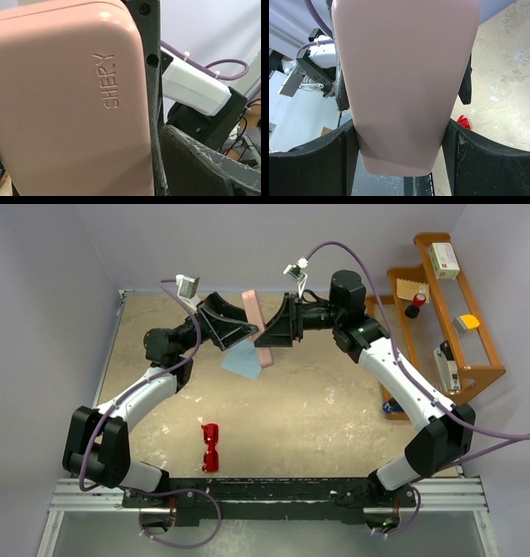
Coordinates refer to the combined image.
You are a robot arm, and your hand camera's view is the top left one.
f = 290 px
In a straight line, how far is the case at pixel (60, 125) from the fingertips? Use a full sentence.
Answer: Right now, the case at pixel (60, 125) is 3.4cm from the gripper tips.
